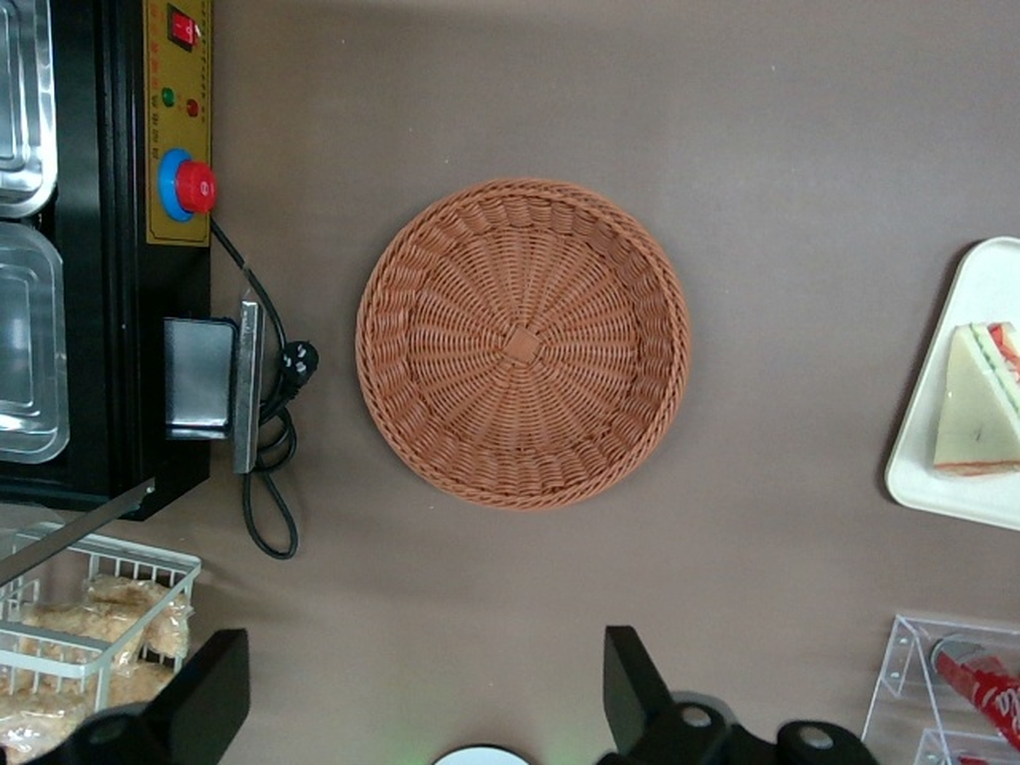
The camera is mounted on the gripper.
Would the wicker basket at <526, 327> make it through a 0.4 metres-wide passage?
yes
